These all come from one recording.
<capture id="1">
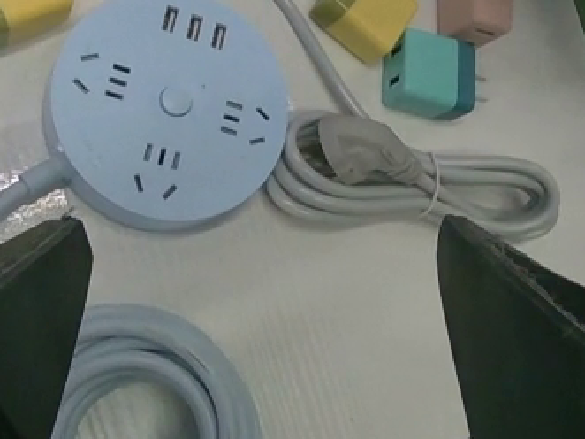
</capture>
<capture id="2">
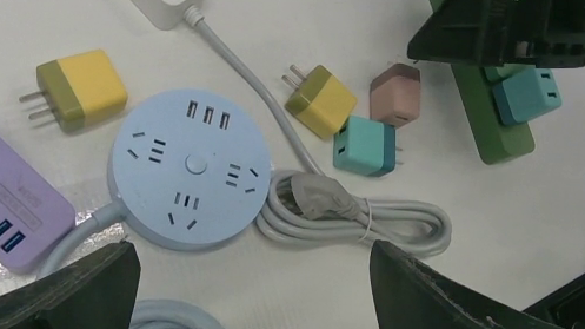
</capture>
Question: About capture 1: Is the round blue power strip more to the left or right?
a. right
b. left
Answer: b.

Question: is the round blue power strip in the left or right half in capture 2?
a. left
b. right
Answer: a.

